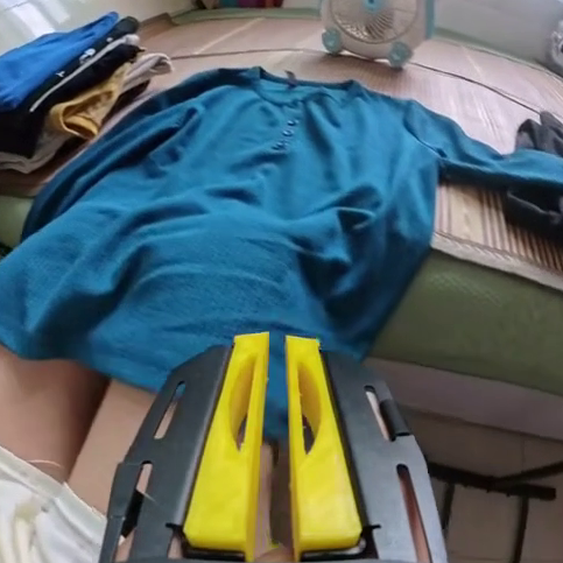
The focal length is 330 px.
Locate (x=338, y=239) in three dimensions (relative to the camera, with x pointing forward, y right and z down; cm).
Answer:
(30.5, 5.3, -4.0)

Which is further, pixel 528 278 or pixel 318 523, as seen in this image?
pixel 528 278

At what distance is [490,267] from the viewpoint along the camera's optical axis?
29.7 centimetres

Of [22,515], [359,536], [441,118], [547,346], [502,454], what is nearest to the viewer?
[359,536]

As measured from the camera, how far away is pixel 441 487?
20.86 inches

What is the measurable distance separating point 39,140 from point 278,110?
382 millimetres

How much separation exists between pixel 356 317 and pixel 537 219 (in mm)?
239

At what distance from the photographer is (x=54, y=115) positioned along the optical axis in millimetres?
420

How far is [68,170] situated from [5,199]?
0.588ft

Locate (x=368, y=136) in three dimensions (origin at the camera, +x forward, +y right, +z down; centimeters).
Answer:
(41.2, 11.3, -19.4)

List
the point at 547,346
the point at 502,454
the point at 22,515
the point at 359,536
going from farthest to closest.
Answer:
the point at 502,454, the point at 547,346, the point at 22,515, the point at 359,536

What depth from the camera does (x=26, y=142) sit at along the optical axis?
40.4cm

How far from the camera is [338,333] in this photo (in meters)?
0.29

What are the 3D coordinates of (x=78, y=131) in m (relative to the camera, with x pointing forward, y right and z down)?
(0.474, -0.335, -0.268)

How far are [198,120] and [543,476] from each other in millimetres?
780

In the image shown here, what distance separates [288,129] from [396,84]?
1.074ft

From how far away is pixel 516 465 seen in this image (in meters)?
0.53

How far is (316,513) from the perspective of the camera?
5.6 cm

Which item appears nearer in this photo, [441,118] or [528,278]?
[528,278]

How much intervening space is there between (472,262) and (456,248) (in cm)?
2.2

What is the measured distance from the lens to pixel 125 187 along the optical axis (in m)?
0.40

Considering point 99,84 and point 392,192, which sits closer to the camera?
point 392,192

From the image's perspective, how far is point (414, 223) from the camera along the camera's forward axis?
321mm
